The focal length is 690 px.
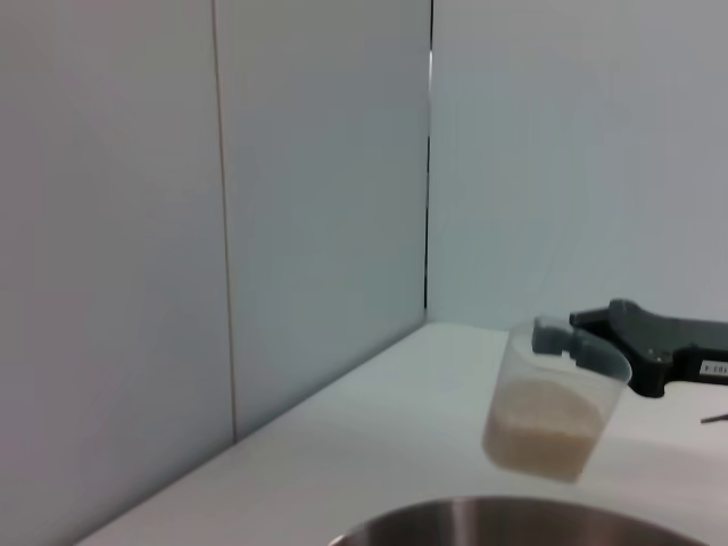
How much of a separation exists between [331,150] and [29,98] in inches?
13.10

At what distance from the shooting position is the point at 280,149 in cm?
62.7

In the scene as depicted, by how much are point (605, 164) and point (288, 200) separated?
0.385 meters

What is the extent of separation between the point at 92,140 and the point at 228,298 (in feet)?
0.604

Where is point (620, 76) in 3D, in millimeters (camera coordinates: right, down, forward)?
(291, -220, 771)

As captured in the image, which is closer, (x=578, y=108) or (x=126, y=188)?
(x=126, y=188)

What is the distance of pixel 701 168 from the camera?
75.6 cm

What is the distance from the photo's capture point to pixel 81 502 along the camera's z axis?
0.487m

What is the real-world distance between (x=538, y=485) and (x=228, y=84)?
15.65 inches

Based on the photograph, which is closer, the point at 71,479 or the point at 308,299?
the point at 71,479

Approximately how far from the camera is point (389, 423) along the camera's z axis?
0.645 meters

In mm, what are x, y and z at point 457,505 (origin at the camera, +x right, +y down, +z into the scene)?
(49, 111, 336)

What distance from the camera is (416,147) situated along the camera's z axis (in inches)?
34.02

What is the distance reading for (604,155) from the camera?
31.43 inches

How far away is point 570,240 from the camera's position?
839 mm

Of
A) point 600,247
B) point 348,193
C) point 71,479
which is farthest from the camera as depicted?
point 600,247

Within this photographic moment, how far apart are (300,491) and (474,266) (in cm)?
45.8

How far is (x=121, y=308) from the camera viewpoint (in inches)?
19.44

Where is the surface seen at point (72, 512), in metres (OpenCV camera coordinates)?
(-0.195, 0.163, 0.481)

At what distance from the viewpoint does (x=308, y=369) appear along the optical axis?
0.712 metres

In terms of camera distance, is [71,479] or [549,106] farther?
[549,106]

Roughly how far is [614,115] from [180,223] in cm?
51.2

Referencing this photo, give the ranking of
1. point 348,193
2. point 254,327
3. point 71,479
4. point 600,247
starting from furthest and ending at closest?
1. point 600,247
2. point 348,193
3. point 254,327
4. point 71,479
